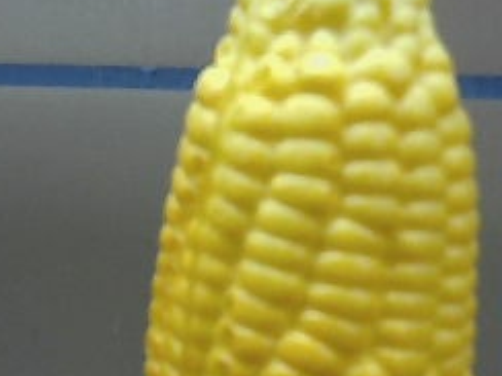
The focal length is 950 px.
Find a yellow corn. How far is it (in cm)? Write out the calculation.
Pixel: (313, 331)
Edge pixels: (159, 261), (474, 270)
Size in the image = sqrt((474 - 159)^2 + (270 - 261)^2) = 315 px
Real size ≈ 4.2 cm
Depth = focal length * real size / size in the image = 950 * 4.2 / 315 = 12.7 cm
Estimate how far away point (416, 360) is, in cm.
12.0
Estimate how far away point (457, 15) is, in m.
0.383
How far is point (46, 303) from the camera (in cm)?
42.7
